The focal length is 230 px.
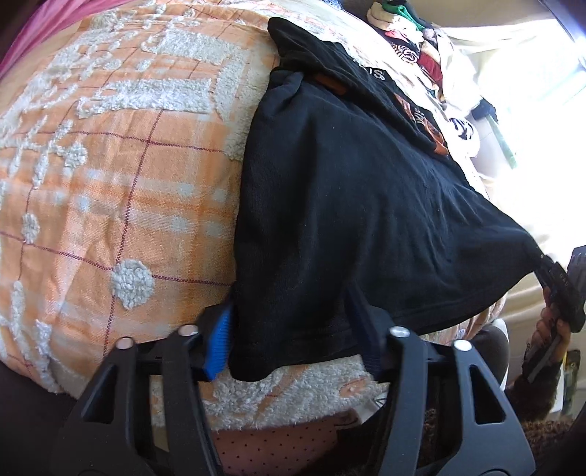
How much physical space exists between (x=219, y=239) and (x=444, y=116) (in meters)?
0.846

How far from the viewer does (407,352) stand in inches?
2.40

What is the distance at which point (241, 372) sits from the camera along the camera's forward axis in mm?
86

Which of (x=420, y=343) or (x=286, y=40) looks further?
(x=286, y=40)

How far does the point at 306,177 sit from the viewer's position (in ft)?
0.427

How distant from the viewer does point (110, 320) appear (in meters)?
0.076

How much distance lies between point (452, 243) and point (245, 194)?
0.239 meters

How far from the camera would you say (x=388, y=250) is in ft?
0.501

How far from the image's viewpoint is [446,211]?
228mm

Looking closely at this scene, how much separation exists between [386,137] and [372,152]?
45mm

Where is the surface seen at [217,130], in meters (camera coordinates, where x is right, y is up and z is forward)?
(-0.049, 0.067, 0.131)

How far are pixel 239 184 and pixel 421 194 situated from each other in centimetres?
17.6

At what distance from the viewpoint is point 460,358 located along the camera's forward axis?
0.052m

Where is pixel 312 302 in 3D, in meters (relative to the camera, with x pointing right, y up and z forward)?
(0.011, -0.037, 0.118)

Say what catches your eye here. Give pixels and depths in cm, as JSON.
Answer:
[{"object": "black T-shirt", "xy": [348, 205], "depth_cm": 14.1}, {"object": "orange-and-white blanket", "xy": [121, 176], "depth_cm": 9.5}]

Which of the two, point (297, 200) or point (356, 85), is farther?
point (356, 85)

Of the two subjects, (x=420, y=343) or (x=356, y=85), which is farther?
(x=356, y=85)

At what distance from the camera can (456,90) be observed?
119.7 cm
